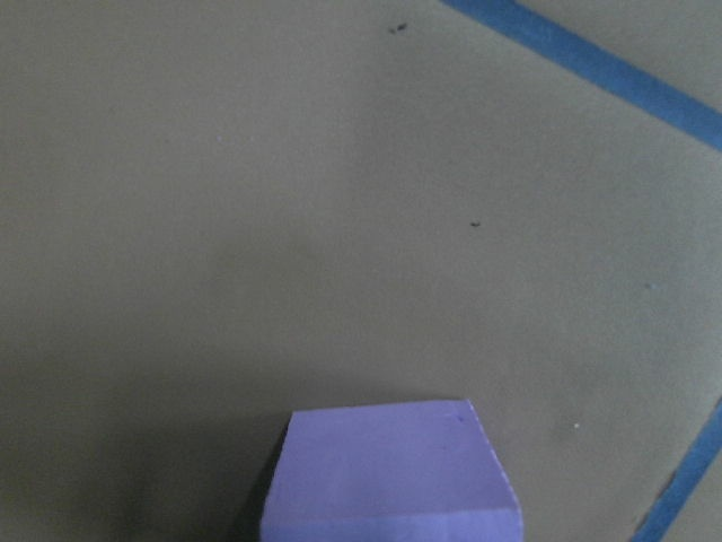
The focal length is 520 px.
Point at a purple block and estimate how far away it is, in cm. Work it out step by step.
Position in the image: (407, 471)
Edges: (275, 471), (502, 471)
Apparent size = 502 − 275 = 227 px
Physical size ≈ 5.9 cm
Distance = focal length × physical size / apparent size = 520 × 5.9 / 227 = 13.5 cm
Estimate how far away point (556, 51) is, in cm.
15.3
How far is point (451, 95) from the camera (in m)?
0.155
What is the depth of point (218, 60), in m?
0.153
